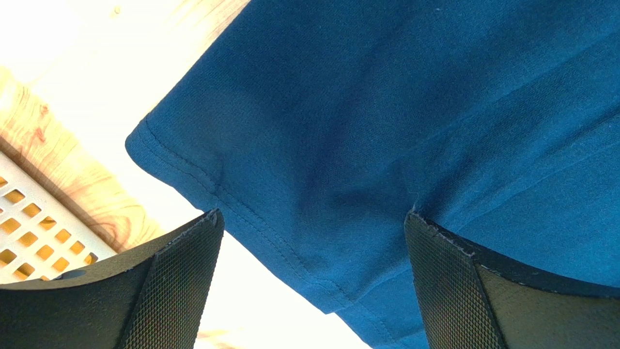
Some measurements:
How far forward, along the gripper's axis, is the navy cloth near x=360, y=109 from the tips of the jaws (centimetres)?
1.8 cm.

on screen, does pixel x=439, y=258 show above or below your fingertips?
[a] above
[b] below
[b]

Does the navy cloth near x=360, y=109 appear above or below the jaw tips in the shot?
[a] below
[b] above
[b]

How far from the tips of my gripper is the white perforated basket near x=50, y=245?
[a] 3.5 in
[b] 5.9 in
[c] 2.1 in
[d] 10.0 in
[b]

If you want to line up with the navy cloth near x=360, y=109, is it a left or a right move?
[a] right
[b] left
[a]

